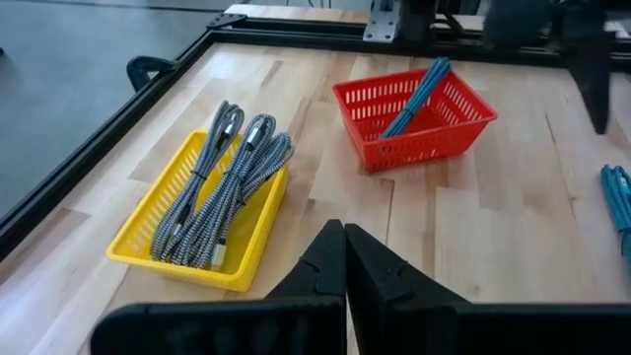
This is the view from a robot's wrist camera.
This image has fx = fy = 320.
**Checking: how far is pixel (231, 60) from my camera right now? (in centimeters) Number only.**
57.6

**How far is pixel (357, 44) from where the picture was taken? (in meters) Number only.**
0.576

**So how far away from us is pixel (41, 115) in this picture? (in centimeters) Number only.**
211.0

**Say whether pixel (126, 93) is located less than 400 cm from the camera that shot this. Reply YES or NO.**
YES

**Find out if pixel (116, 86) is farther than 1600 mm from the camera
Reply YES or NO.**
YES

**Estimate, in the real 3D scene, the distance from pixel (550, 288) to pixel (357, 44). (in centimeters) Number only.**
47.4

